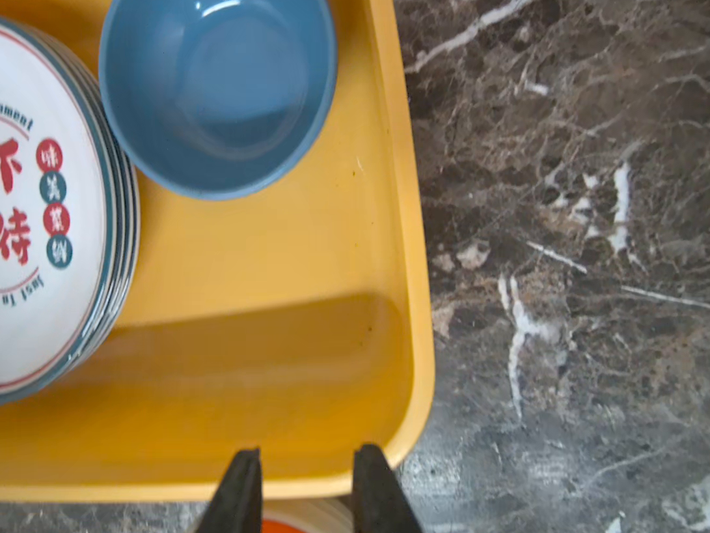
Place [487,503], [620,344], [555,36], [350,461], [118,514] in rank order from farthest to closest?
[118,514] → [487,503] → [620,344] → [555,36] → [350,461]

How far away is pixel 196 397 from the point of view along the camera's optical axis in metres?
0.253

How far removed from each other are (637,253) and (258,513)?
0.703 ft

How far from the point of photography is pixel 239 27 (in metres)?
0.215

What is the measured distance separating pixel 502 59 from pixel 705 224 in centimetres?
11.8

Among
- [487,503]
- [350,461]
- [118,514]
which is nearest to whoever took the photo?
[350,461]

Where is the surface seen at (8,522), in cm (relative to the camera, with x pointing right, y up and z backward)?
(-24.6, -16.9, -30.2)

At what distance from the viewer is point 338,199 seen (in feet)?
0.768

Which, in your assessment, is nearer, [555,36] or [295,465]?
[295,465]

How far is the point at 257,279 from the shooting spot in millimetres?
246

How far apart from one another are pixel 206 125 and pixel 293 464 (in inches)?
6.38

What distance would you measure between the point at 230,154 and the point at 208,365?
0.384 ft

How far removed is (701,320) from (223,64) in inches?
10.41

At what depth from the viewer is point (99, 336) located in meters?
0.226

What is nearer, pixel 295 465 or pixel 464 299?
pixel 295 465

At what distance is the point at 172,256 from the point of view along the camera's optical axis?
249 millimetres

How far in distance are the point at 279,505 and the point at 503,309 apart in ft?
0.460

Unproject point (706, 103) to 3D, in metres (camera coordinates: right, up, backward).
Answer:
(0.160, 0.071, -0.213)

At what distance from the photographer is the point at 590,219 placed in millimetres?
227

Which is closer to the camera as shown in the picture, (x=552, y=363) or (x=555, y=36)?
(x=555, y=36)

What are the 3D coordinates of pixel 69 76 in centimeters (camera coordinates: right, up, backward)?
(-13.8, 8.6, -19.0)

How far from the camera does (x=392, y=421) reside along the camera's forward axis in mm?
187

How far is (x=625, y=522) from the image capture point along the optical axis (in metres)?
0.251
